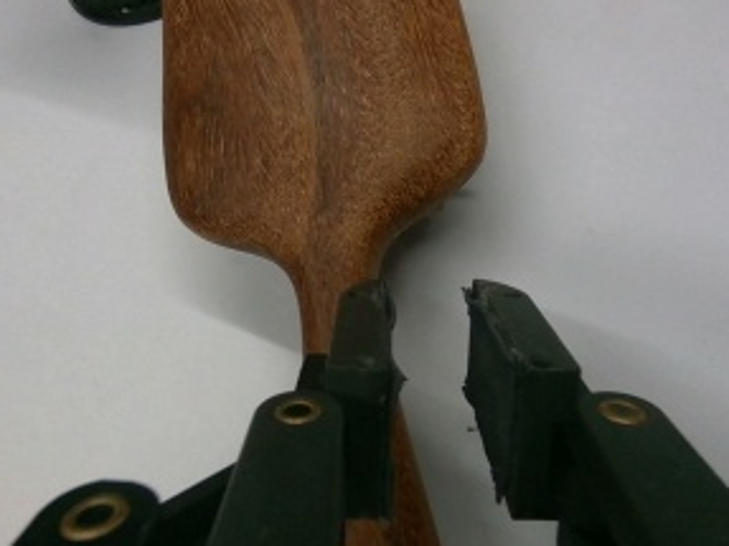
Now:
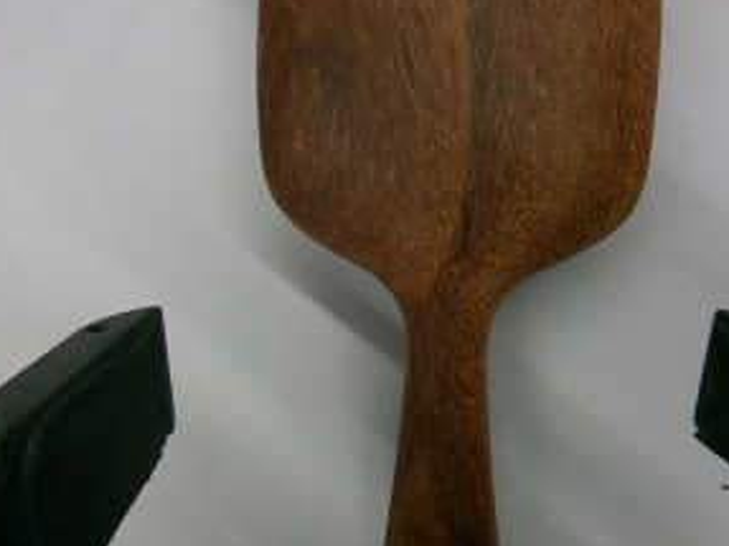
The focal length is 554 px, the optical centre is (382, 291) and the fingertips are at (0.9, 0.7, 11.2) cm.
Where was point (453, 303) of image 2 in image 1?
[326, 250]
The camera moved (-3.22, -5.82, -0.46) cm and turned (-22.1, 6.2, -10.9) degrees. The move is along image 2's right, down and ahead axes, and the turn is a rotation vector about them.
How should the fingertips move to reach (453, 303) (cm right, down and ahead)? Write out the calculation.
In image 1: (326, 250)
Lens distortion: small
Corrected for the turn = (326, 250) rotated by (22.1, -6.2, 10.9) degrees = (286, -3)
Shift in y = -3 - 303 = -306 px
Pixels from centre = -3 - 291 = -294 px
Depth = (focal length · move down - pixels from centre · move ahead) / shift = (554 · (-5.82) - (-294) · (-0.46)) / (-306) = (-3224.28 - 135.24) / (-306) = -3359.52 / (-306) = 11.0 cm
Right of the camera = (x - centre x) · depth / focal length = (453 - 382) · 11.0 / 554 = 1.4 cm
Down from the camera = (y - centre y) · depth / focal length = (303 - 291) · 11.0 / 554 = 0.2 cm
From the fingertips = (right, down, depth) - fingertips = (1.4, 0.2, 11.0) - (0.9, 0.7, 11.2) = (0.5, -0.5, -0.2) cm
If I closed now, would that point be between the fingertips? yes
